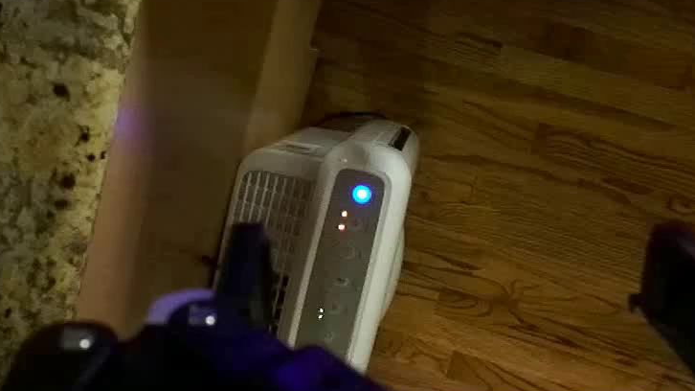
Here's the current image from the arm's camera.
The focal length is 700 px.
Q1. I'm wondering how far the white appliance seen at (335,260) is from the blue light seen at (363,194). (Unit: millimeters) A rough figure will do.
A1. Approx. 91 millimetres.

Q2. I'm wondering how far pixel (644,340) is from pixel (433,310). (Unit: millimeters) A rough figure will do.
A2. Approx. 387 millimetres.

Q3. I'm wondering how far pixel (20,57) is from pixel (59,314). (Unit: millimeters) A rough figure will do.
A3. Approx. 154 millimetres.

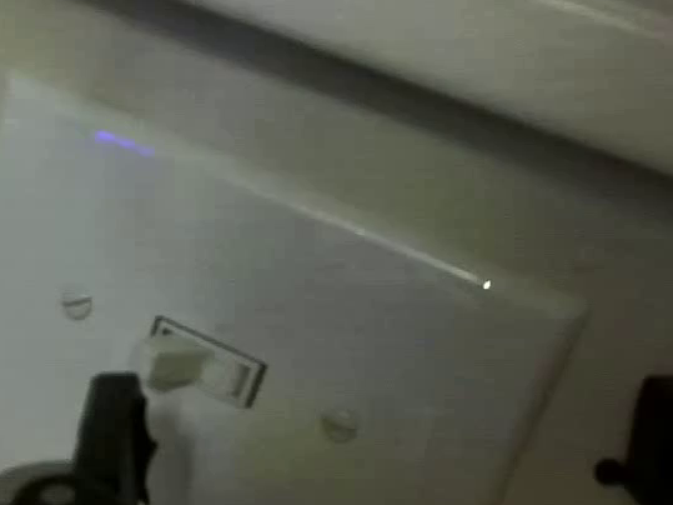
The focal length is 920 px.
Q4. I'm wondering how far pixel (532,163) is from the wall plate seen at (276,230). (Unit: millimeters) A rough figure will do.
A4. Approx. 47 millimetres.

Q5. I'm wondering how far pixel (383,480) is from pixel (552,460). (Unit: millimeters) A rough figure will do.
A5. Approx. 31 millimetres.

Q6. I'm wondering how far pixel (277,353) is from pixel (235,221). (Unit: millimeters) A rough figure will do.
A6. Approx. 27 millimetres.

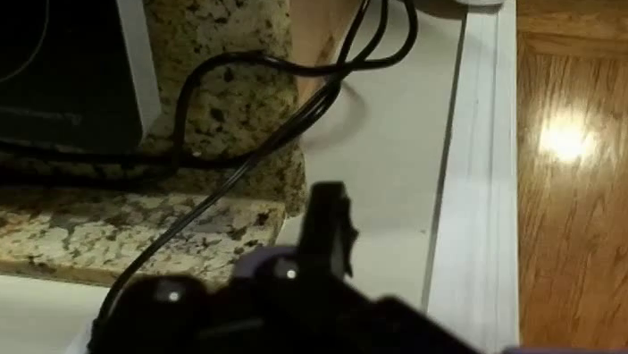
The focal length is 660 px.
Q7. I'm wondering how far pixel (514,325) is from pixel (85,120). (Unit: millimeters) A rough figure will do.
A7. Approx. 352 millimetres.

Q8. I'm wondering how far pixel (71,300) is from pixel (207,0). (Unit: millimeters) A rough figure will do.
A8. Approx. 256 millimetres.

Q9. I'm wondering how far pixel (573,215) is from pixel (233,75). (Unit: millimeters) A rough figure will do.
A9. Approx. 1369 millimetres.

